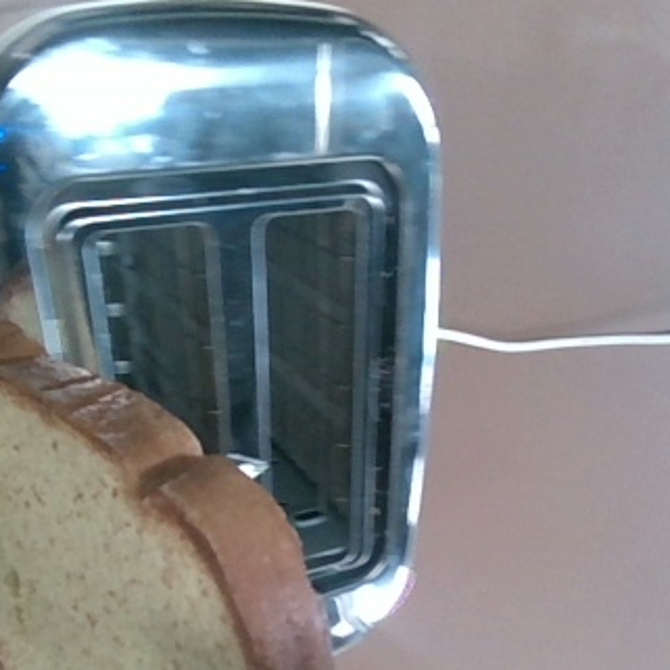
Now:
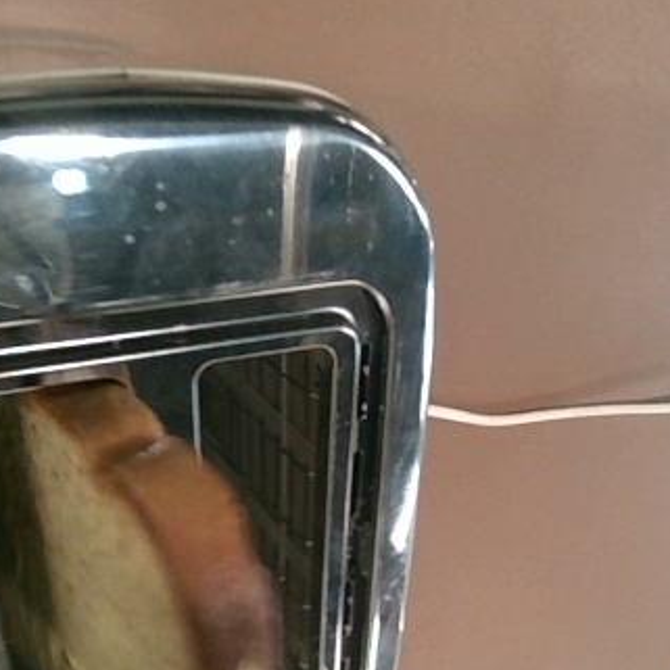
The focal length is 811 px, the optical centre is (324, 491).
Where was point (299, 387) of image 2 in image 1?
[333, 256]
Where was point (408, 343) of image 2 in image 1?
[416, 211]
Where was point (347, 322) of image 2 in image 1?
[368, 191]
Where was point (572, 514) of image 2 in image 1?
[585, 441]
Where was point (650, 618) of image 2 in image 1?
[665, 549]
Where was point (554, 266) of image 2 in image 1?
[558, 204]
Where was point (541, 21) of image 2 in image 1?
out of view
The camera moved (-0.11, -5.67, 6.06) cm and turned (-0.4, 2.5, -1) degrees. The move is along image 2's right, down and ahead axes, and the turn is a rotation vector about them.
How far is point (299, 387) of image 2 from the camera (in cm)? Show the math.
In image 1: (333, 256)
Lens distortion: small
Corrected for the turn = (333, 256) rotated by (0.4, -2.5, 1) degrees = (302, 250)
Shift in y = 250 - 387 = -137 px
Pixels from centre = 250 - 491 = -241 px
Depth = (focal length * move down - pixels from centre * move ahead) / shift = (811 * (-5.67) - (-241) * 6.06) / (-137) = (-4598.37 - (-1460.46)) / (-137) = -3137.91 / (-137) = 22.9 cm
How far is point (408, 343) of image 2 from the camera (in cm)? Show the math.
In image 1: (416, 211)
Lens distortion: small
Corrected for the turn = (416, 211) rotated by (0.4, -2.5, 1) degrees = (385, 207)
Shift in y = 207 - 343 = -136 px
Pixels from centre = 207 - 491 = -284 px
Depth = (focal length * move down - pixels from centre * move ahead) / shift = (811 * (-5.67) - (-284) * 6.06) / (-136) = (-4598.37 - (-1721.04)) / (-136) = -2877.33 / (-136) = 21.2 cm
